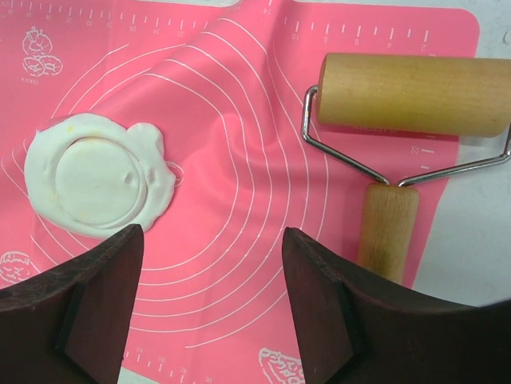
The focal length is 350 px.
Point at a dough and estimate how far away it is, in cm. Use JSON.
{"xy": [100, 179], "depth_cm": 23.2}
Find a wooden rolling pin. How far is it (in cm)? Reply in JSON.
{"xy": [414, 94], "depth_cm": 17.4}
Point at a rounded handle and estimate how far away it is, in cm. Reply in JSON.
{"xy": [391, 202], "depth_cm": 19.1}
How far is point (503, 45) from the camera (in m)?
0.195
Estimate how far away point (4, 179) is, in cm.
28.9
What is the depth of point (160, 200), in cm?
24.8
